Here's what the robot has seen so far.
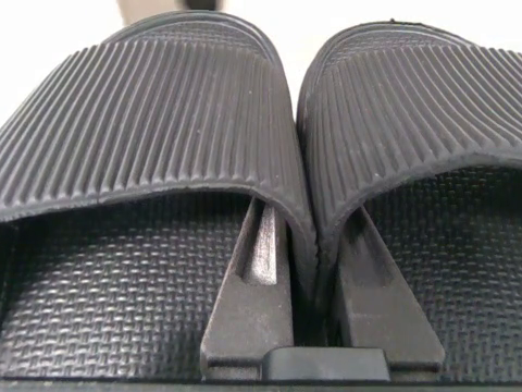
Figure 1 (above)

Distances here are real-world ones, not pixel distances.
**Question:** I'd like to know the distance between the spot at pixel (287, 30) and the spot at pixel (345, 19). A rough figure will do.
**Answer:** 4 cm

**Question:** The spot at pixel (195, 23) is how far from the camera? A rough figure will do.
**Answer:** 16 cm

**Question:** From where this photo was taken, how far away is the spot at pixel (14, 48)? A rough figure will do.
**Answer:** 28 cm

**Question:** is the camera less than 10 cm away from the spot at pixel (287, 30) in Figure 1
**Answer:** no

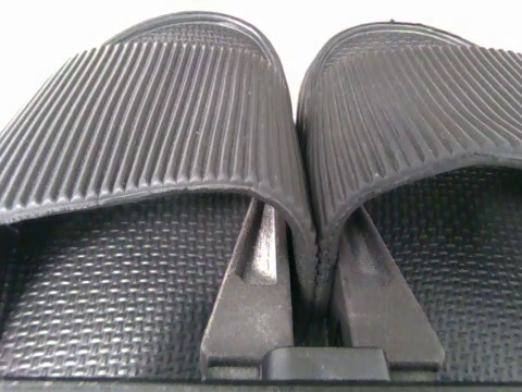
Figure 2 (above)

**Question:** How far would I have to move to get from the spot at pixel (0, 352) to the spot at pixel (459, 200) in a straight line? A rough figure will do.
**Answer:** 15 cm

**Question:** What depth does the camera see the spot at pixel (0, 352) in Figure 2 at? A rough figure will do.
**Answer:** 10 cm

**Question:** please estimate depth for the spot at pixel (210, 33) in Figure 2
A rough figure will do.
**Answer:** 15 cm

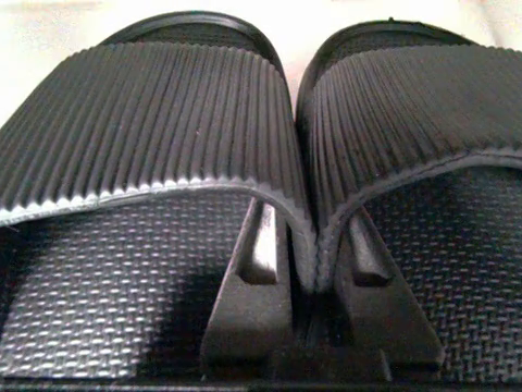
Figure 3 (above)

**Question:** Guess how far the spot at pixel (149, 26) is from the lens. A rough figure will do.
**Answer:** 16 cm

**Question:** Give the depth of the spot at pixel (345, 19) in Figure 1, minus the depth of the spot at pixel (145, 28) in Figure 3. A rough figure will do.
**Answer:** 8 cm

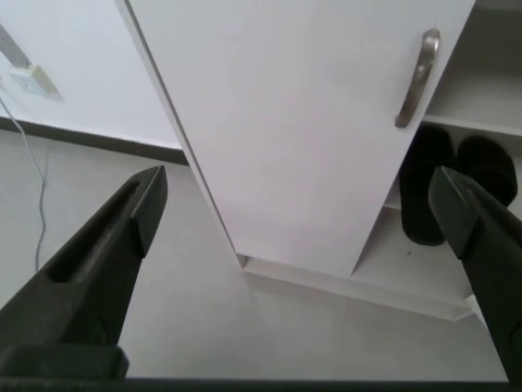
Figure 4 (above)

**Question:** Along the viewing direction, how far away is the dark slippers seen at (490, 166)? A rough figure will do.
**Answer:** 56 cm

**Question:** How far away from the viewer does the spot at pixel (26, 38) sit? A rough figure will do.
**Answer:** 82 cm

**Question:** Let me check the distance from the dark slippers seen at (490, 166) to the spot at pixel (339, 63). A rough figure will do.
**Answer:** 41 cm

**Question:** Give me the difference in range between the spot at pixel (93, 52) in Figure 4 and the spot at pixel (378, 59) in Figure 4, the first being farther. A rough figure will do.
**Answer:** 51 cm

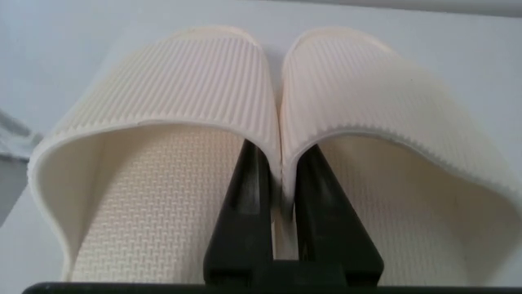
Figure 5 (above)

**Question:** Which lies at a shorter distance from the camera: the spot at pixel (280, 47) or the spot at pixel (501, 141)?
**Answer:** the spot at pixel (501, 141)

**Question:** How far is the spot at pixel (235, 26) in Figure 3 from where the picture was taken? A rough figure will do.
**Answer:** 16 cm

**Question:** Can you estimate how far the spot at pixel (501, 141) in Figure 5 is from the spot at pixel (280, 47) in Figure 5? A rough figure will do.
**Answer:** 18 cm

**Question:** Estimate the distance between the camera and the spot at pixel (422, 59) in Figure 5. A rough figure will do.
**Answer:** 23 cm

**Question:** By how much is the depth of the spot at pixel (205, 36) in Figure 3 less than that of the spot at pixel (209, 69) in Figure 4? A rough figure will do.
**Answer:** 18 cm

